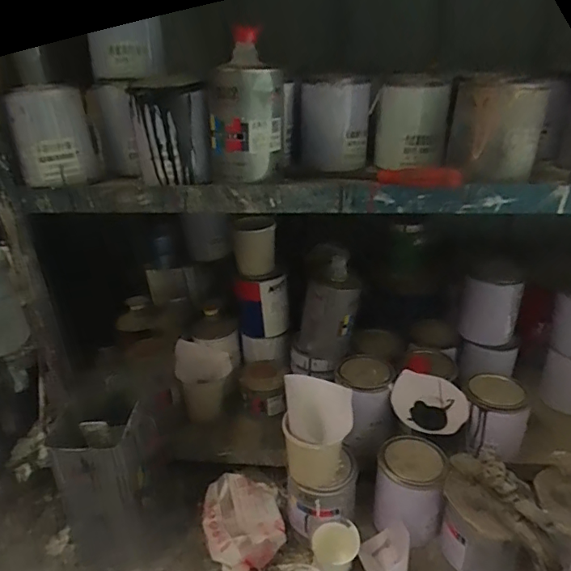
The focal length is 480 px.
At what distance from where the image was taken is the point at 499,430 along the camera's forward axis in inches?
30.85

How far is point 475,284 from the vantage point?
881mm

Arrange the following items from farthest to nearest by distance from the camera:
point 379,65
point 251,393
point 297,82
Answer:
point 379,65 > point 251,393 > point 297,82

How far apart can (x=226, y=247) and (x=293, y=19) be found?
0.456 m

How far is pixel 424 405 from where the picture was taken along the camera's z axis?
849 mm

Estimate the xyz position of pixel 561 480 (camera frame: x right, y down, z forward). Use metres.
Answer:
(0.381, 0.269, 0.668)

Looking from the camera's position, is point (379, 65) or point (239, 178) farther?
point (379, 65)

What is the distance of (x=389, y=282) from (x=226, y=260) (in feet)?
1.222

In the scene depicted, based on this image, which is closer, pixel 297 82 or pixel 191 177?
pixel 191 177

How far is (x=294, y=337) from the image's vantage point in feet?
3.131

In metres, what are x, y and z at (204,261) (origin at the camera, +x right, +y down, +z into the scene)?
(-0.172, -0.051, 1.026)

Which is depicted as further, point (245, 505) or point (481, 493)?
point (245, 505)

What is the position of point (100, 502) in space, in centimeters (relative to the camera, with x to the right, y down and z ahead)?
(-26.0, 30.6, 68.1)

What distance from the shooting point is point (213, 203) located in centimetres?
64.2

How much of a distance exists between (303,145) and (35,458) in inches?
25.05

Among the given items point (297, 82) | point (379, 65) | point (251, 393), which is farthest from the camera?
point (379, 65)

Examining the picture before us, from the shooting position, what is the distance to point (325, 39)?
35.13 inches

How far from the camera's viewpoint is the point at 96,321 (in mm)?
1251

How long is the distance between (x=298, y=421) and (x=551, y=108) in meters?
0.649

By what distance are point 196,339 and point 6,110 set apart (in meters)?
0.509

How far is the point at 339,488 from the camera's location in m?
0.706

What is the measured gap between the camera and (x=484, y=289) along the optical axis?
2.904 feet

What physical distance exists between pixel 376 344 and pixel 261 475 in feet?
1.107
